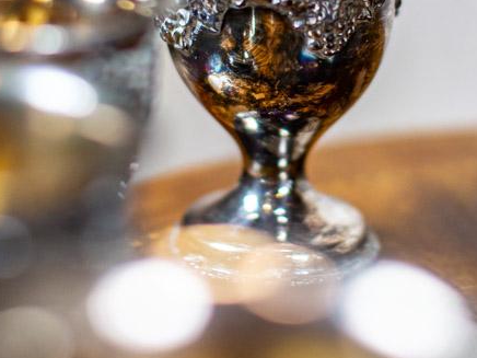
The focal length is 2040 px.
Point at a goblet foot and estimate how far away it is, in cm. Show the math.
Location: (282, 227)
Opposite edges: (185, 214), (376, 242)
Size in pixels = √((376 - 185)² + (242 - 214)²) = 193 px
Physical size ≈ 5.0 cm
Distance = focal length × physical size / size in pixels = 2040 × 5.0 / 193 = 52.8 cm
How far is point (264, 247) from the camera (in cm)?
51.5
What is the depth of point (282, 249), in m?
0.515
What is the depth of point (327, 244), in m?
0.521
